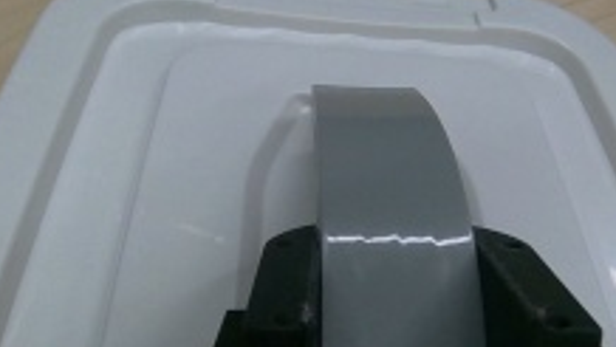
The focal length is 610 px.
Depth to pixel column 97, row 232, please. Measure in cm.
Roughly 15.8cm.
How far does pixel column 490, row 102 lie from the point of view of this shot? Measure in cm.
Roughly 18.6cm.
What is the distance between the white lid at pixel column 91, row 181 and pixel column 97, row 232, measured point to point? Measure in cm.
Roughly 1.6cm.
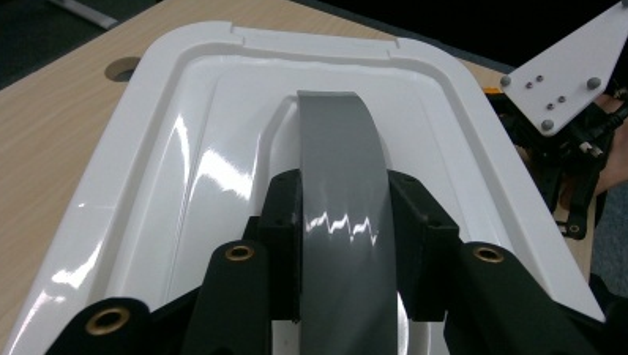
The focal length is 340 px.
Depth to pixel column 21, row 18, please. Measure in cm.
Roughly 170.3cm.
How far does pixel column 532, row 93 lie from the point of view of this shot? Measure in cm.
Roughly 22.9cm.
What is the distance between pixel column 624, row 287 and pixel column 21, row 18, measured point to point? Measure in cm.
Roughly 269.1cm.
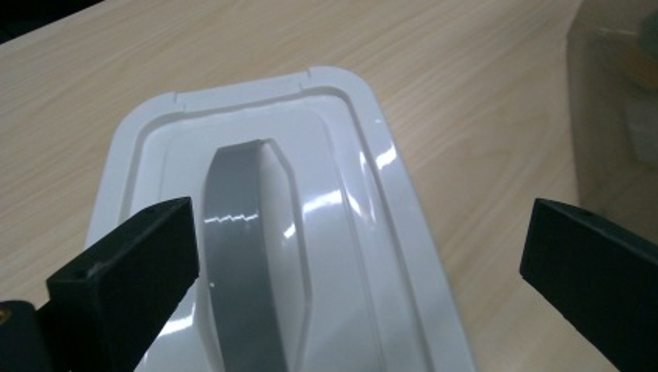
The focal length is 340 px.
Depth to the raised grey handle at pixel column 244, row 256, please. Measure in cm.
Roughly 13.9cm.
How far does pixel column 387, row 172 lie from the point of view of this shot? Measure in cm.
Roughly 18.8cm.
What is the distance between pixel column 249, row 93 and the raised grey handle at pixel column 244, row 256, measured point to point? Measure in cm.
Roughly 13.0cm.
